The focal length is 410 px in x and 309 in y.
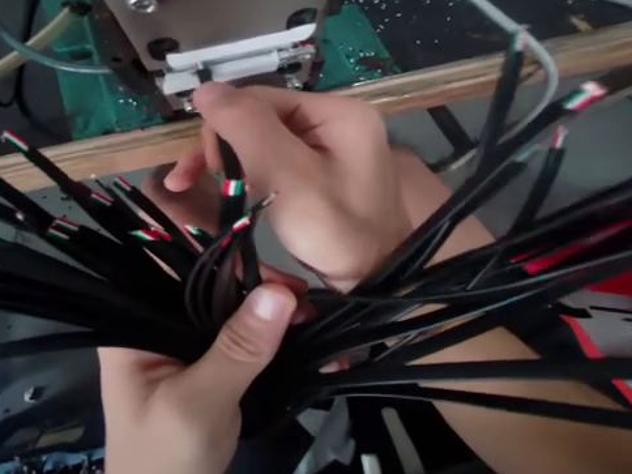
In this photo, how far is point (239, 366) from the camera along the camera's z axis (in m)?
0.159

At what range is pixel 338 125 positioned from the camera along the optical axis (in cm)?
14.4

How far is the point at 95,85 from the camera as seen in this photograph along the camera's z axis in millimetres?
185

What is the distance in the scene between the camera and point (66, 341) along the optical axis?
0.430 feet

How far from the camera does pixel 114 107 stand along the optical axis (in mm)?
187

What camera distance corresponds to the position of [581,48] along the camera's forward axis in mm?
227

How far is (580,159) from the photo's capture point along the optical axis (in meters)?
1.129

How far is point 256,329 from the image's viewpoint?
0.528 feet

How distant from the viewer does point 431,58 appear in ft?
0.776
